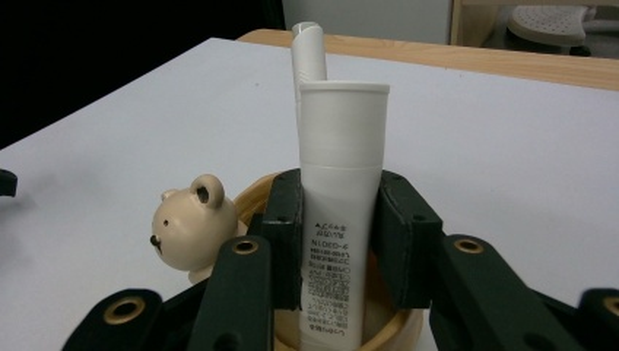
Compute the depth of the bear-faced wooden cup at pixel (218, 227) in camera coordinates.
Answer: approximately 0.092 metres
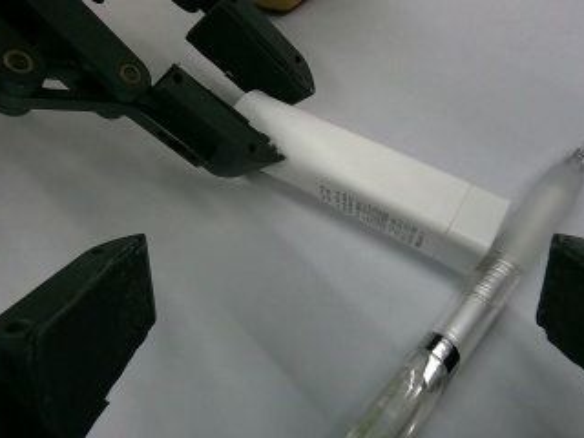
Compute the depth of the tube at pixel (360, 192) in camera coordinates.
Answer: approximately 0.113 metres
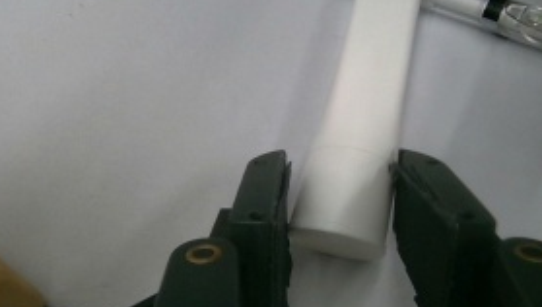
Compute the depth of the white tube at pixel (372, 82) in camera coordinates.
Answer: approximately 0.109 metres
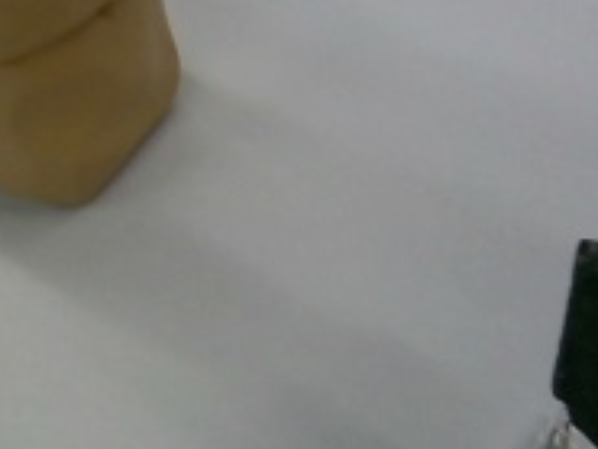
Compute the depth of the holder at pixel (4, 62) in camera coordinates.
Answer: approximately 0.137 metres
